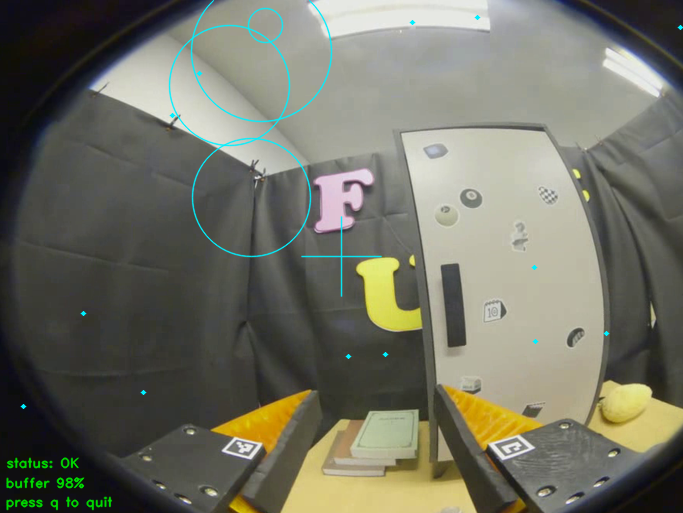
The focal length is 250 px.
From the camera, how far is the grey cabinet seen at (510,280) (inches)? Estimated at 14.5 in.
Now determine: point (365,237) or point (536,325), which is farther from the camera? Farther: point (365,237)
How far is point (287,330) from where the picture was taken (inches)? That's 40.3 in.
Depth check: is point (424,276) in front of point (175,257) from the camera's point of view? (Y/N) Y
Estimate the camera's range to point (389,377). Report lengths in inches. The depth is 33.3 in.
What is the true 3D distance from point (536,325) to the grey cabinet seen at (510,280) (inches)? 4.4 in
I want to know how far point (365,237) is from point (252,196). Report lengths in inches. 29.5 in
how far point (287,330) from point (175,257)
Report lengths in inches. Around 23.3 in.
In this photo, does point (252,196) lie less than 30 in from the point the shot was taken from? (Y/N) N
